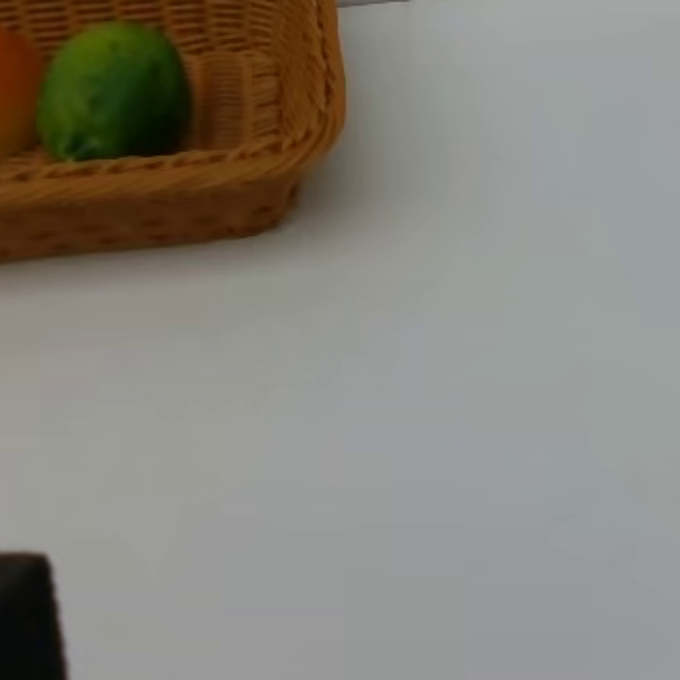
Question: Does reaching the tan basket at pixel (83, 202) mean moving the hand left or right?
Answer: left

Question: remaining fingertip advance to the tan basket at pixel (83, 202) in millimetres? Roughly is fine.
Answer: 345

